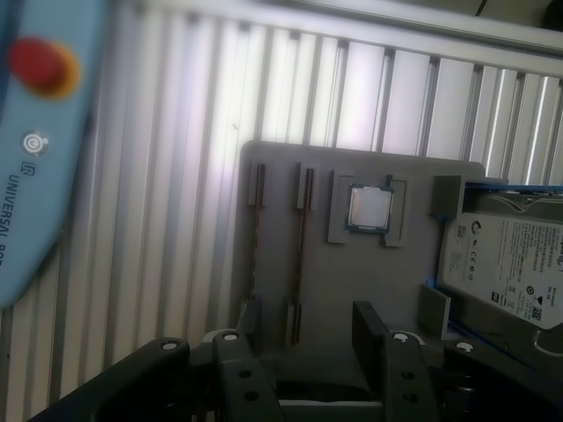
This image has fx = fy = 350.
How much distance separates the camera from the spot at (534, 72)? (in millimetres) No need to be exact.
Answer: 296 millimeters
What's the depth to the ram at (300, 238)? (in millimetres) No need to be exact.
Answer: 277 millimeters
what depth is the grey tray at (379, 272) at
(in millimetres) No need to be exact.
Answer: 291 millimeters
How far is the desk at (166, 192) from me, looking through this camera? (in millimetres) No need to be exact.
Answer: 275 millimeters
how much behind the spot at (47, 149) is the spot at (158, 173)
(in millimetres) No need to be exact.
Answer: 40 millimeters
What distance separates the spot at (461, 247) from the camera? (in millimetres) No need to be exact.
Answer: 262 millimeters
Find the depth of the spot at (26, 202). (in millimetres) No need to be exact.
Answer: 235 millimeters
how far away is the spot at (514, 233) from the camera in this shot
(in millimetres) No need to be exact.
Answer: 214 millimeters
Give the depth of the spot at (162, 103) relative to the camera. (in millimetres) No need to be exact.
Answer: 269 millimeters
